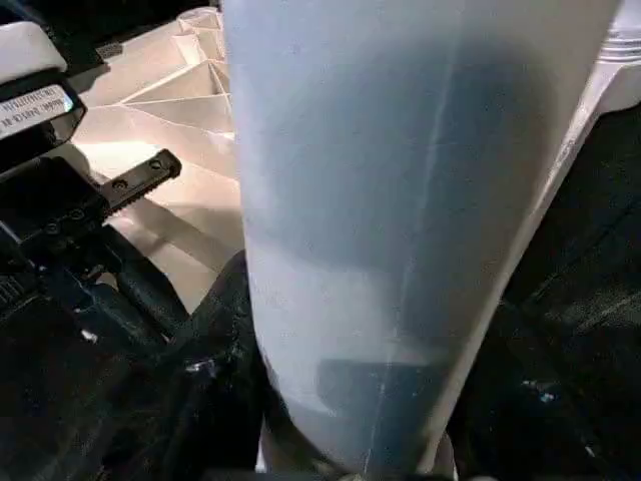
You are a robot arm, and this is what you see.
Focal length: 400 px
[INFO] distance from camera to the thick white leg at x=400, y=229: 5 cm
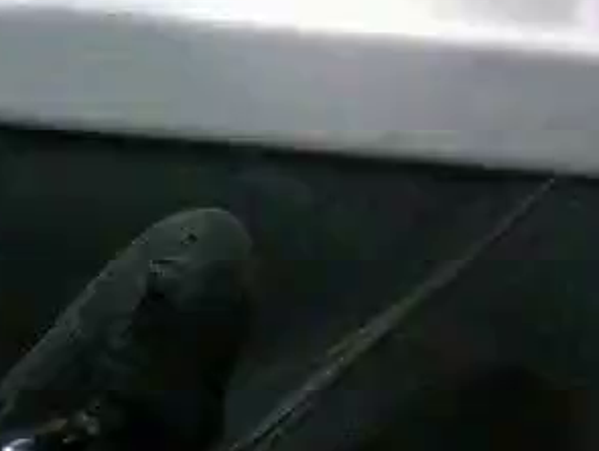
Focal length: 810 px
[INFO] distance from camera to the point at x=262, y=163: 18 cm
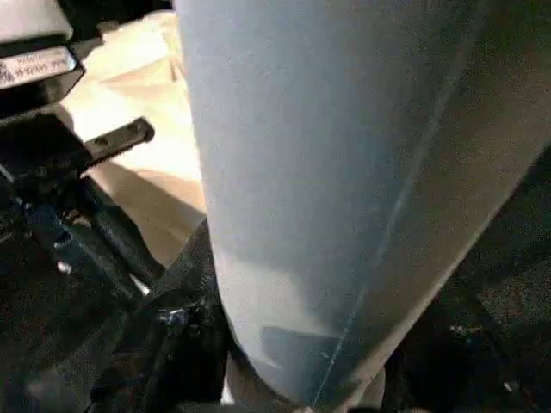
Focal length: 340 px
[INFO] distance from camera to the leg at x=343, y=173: 4 cm
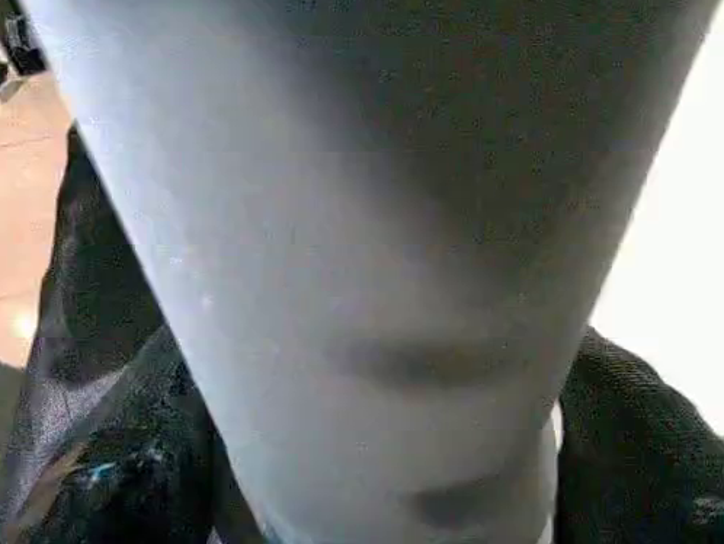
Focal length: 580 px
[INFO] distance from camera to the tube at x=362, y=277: 4 cm
